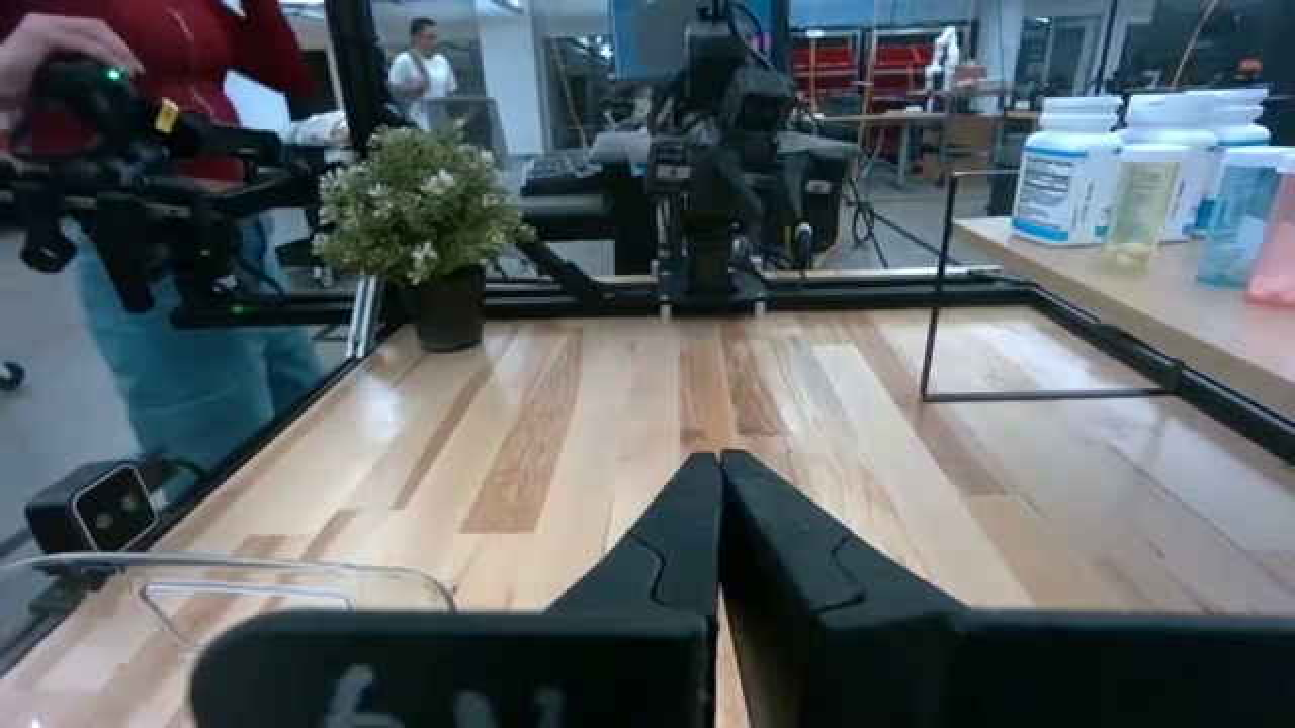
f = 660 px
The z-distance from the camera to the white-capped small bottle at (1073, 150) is 374mm.
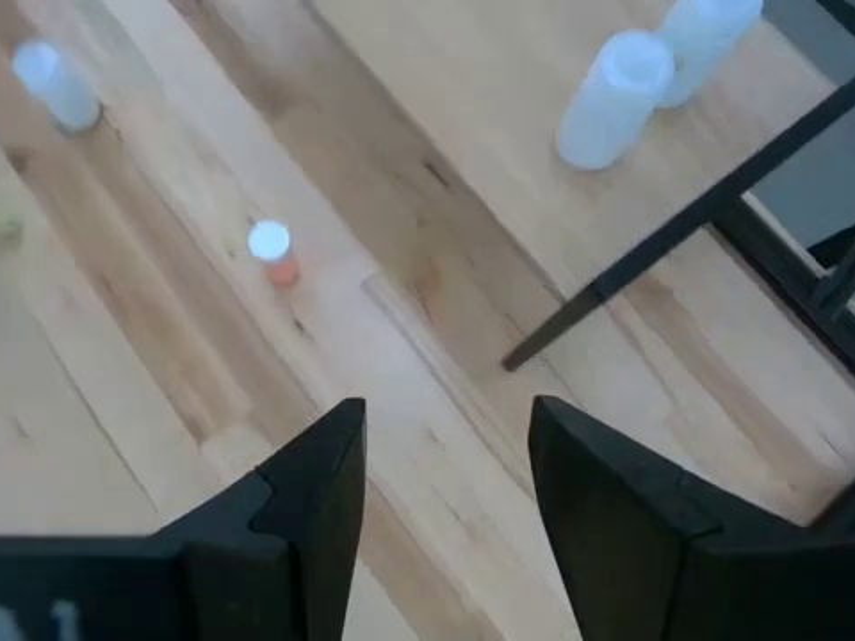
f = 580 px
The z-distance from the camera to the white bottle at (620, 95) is 237mm.
